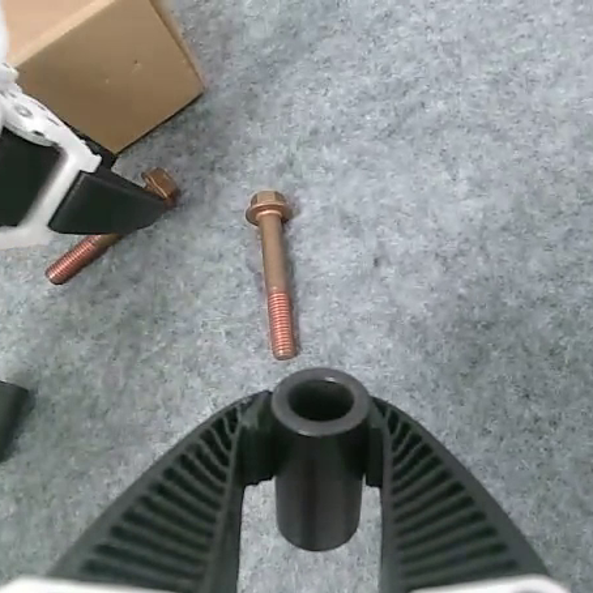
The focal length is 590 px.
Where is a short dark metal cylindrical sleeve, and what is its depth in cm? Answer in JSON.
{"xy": [321, 408], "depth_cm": 13.0}
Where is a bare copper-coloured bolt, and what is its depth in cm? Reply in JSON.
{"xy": [269, 209], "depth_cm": 25.5}
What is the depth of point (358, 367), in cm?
23.2
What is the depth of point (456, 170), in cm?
25.5
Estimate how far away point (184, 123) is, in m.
0.30
